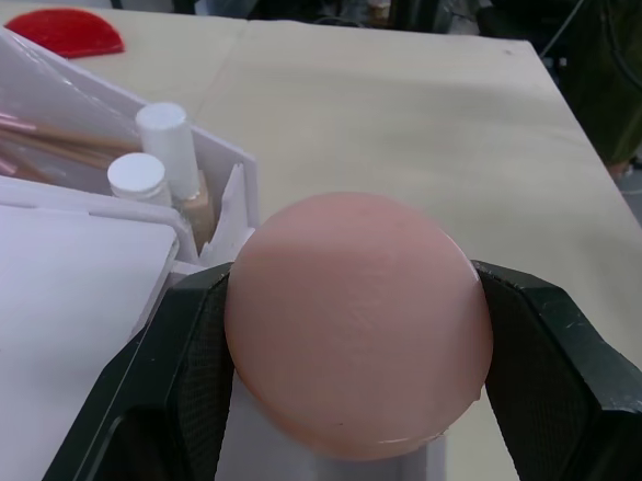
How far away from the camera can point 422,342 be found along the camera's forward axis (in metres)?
0.08

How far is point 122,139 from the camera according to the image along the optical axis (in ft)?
0.75

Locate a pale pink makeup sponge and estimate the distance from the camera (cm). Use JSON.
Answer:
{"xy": [351, 321], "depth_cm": 8.4}

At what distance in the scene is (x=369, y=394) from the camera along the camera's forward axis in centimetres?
7.9

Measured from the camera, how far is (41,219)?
0.16m

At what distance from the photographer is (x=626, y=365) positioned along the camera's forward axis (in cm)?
6.2

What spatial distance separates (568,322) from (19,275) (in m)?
0.16

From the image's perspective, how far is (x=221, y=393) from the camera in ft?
0.28

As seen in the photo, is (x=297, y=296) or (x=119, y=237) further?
(x=119, y=237)

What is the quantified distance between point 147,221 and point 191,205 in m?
0.08

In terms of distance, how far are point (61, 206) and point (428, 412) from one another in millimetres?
147

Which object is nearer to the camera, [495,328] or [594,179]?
[495,328]

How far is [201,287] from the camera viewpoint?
0.08 m

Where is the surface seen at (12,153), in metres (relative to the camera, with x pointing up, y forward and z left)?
(0.044, 0.216, 0.158)

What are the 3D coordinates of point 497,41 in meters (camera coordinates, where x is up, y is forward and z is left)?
(0.291, 0.630, -0.258)

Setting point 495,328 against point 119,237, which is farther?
point 119,237

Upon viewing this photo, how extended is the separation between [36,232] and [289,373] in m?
0.12

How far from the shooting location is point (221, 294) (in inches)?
3.45
